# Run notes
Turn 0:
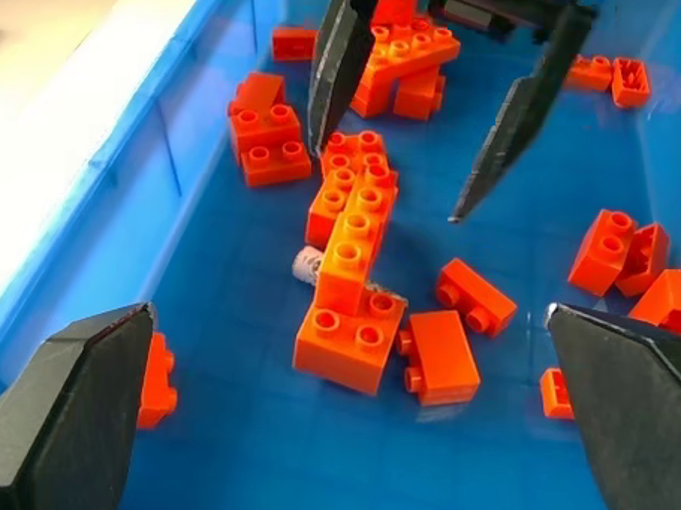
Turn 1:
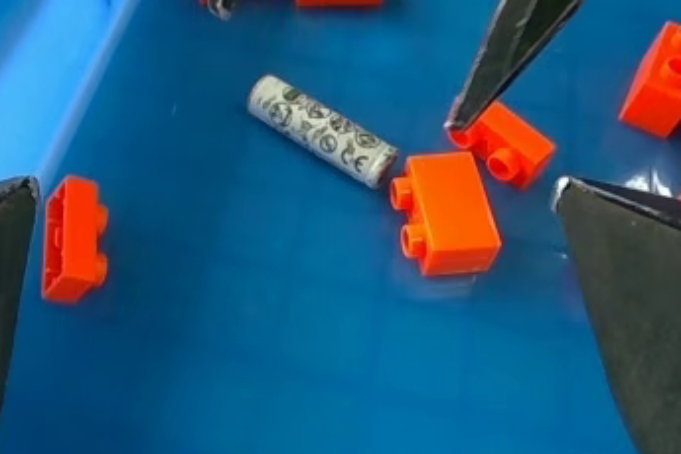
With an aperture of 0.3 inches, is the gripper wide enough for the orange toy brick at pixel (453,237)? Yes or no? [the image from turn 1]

no

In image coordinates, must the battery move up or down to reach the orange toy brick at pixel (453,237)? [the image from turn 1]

down

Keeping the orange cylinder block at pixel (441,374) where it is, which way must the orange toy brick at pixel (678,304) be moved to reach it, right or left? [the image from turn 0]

left

